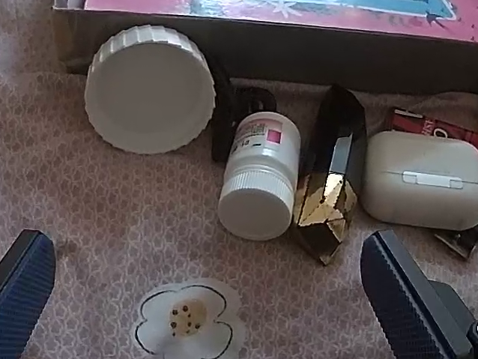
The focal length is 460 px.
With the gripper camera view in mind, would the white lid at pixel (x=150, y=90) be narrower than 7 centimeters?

Yes

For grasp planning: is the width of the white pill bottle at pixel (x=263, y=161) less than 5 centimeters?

Yes

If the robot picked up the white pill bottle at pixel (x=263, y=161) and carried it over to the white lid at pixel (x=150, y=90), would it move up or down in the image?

Up

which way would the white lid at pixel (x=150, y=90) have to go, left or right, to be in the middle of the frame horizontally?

Right

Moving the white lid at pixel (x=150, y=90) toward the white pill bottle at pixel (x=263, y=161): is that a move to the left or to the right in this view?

Right

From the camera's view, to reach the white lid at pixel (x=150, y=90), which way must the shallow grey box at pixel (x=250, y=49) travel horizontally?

Left

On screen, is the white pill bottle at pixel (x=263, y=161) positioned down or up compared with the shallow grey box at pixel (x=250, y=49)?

Down

